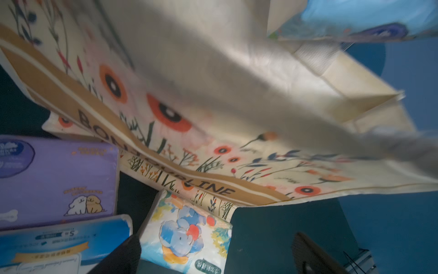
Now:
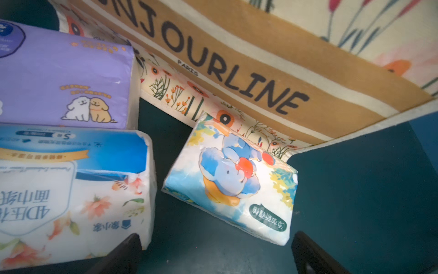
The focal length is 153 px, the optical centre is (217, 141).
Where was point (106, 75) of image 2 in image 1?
[98, 175]
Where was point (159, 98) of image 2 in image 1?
[135, 170]
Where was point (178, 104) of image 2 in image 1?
[151, 173]
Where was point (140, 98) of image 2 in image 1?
[120, 172]
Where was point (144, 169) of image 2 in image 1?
hidden
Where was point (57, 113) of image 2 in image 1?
[60, 212]
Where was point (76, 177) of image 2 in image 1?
[81, 264]
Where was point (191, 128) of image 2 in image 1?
[158, 192]
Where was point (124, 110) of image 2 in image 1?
[111, 201]
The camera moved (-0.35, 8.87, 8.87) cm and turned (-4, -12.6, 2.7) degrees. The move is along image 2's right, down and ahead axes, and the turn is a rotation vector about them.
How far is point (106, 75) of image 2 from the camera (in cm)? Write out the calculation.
Match in image 1: (98, 175)
Lens distortion: small, but non-square pixels can throw off triangulation
Depth by eye ≈ 14.0 cm
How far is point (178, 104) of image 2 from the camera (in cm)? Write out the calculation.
Match in image 1: (151, 173)
Lens distortion: small
Without the rotation = (151, 173) rotated by (4, 12.6, -2.7) degrees = (190, 162)
Parallax in y = 162 − 104 = 58 px
Pixels from centre = 162 − 141 = 21 px
Depth = (focal length × move down − pixels from centre × move ahead) / parallax = (153 × 8.87 − 21 × 8.87) / 58 = (1357.11 − 186.27) / 58 = 1170.84 / 58 = 20.2 cm
